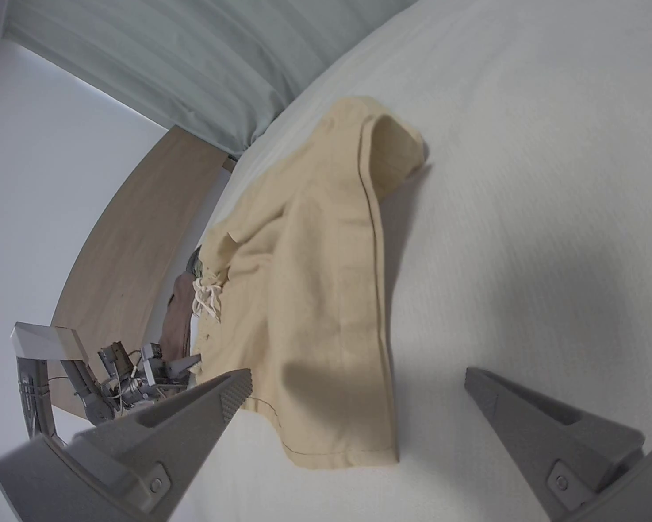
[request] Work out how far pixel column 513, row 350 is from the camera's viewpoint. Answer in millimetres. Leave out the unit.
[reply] 72
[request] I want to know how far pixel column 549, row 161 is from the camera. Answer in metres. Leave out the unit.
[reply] 0.080
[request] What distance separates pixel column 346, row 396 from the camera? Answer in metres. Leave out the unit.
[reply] 0.112
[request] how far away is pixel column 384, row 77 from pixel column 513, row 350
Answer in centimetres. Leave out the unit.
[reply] 39.4
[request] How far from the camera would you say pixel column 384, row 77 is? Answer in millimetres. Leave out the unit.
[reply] 292
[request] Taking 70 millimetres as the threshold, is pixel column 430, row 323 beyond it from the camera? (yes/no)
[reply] Yes
